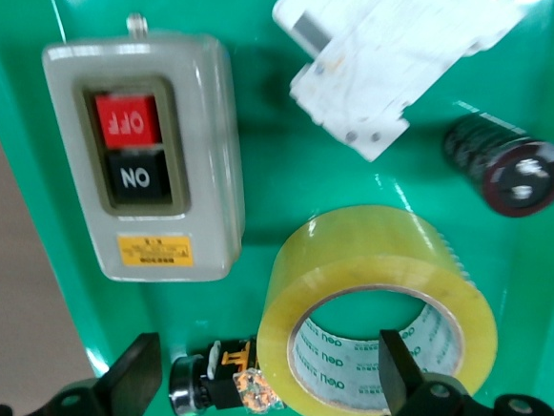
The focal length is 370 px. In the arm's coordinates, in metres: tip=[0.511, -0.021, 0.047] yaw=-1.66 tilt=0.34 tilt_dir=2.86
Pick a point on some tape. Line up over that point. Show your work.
Tape: pixel (362, 247)
Where the gripper would land: (272, 330)
Gap right in the image ~ 0.039 m
Gap up in the image ~ 0.039 m
Image right, in the arm's axes = (cos(yaw), sin(yaw)) = (cos(-1.66), sin(-1.66)) = (-0.089, -0.996)
Image up, in the arm's axes = (-sin(yaw), cos(yaw)) = (0.996, -0.089)
Move = gap right * image right + gap up * image up = 0.039 * (-0.089, -0.996) + 0.039 * (0.996, -0.089) = (0.035, -0.042) m
Goal = tip + move = (0.511, -0.021) + (0.035, -0.042) = (0.546, -0.063) m
Distance to move = sqrt(0.035**2 + (-0.042)**2) = 0.055 m
Lined up already (within 0.02 m)? 0.055 >= 0.02, so no
